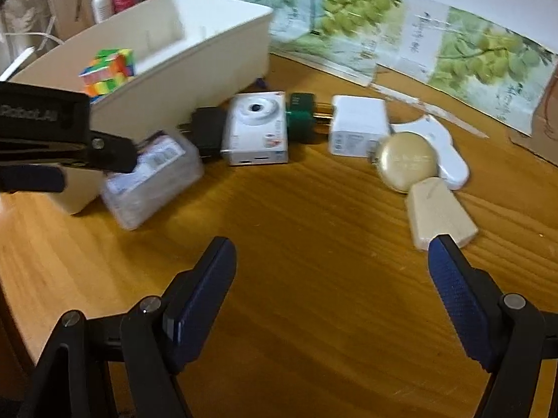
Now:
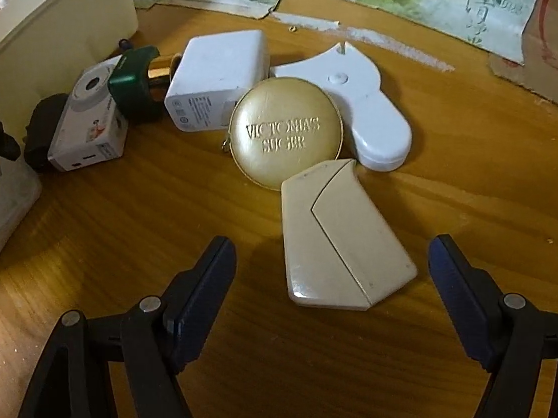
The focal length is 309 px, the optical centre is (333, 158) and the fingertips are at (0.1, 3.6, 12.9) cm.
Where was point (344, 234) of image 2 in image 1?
[446, 213]
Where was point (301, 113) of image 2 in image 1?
[419, 152]
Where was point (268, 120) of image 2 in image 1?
[401, 154]
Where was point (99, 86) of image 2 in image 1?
[265, 111]
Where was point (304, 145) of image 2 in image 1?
[419, 169]
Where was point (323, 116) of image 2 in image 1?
[429, 155]
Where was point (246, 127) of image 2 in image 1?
[387, 156]
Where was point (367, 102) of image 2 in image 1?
[445, 151]
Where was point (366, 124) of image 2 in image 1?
[446, 163]
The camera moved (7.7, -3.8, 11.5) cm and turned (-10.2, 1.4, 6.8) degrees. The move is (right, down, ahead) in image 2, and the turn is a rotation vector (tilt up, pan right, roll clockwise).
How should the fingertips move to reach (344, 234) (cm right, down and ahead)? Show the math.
Same point in image 1: (446, 213)
Lens distortion: too large to triangulate
Depth by eye ~ 11.1 cm
Right of the camera = (x - centre x) * depth / focal length = (344 - 333) * 11.1 / 309 = 0.4 cm
Down from the camera = (y - centre y) * depth / focal length = (234 - 158) * 11.1 / 309 = 2.7 cm
Offset = (right, down, depth) - fingertips = (0.4, 2.7, 11.1) - (0.1, 3.6, 12.9) = (0.3, -0.9, -1.8) cm
Would the fingertips close on that exact spot? maybe
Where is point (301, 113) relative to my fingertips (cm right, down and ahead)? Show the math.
Same point in image 1: (419, 152)
Lens distortion: small
Corrected for the turn = (419, 152) rotated by (10.2, -1.4, -6.8) degrees = (408, 87)
Shift in x = 408 - 301 = 107 px
Pixels from centre = 408 - 333 = 75 px
Depth = (focal length * move right - pixels from centre * move ahead) / shift = (309 * 7.7 - 75 * 11.5) / 107 = (2379.3 - 862.5) / 107 = 1516.8 / 107 = 14.2 cm
Right of the camera = (x - centre x) * depth / focal length = (301 - 333) * 14.2 / 309 = -1.5 cm
Down from the camera = (y - centre y) * depth / focal length = (113 - 158) * 14.2 / 309 = -2.1 cm
Offset = (right, down, depth) - fingertips = (-1.5, -2.1, 14.2) - (0.1, 3.6, 12.9) = (-1.6, -5.7, 1.3) cm
Would the fingertips close on that exact spot? no
